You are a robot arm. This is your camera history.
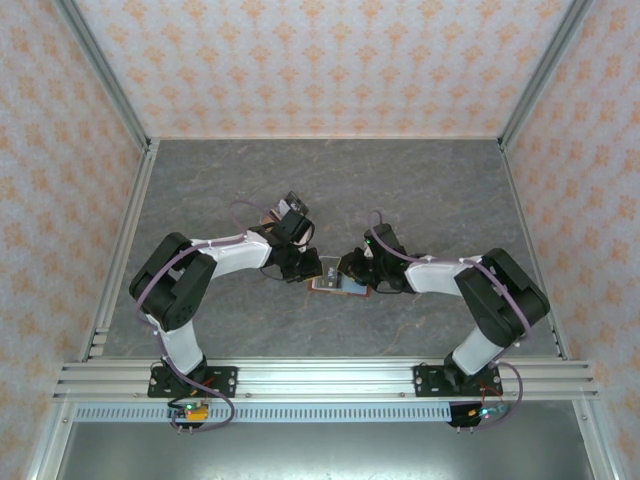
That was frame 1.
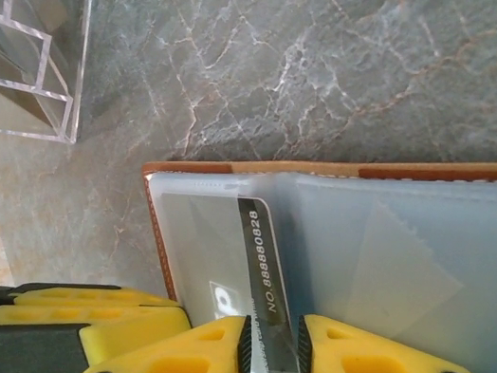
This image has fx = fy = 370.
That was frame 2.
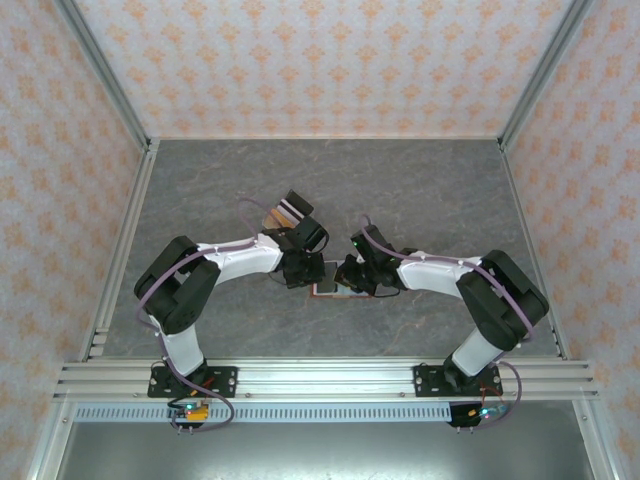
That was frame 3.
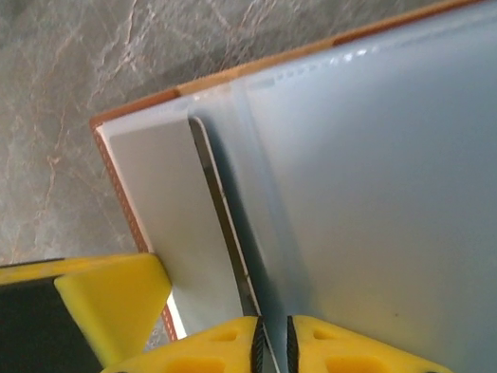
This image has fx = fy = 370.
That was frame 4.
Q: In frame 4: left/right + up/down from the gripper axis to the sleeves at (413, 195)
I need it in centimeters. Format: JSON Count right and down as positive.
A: {"right_cm": 2.4, "down_cm": -4.3}
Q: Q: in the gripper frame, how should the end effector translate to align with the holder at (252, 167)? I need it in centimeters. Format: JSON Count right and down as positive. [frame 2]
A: {"right_cm": -0.7, "down_cm": -3.2}
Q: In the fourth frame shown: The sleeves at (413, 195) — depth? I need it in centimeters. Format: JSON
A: {"answer_cm": 6.6}
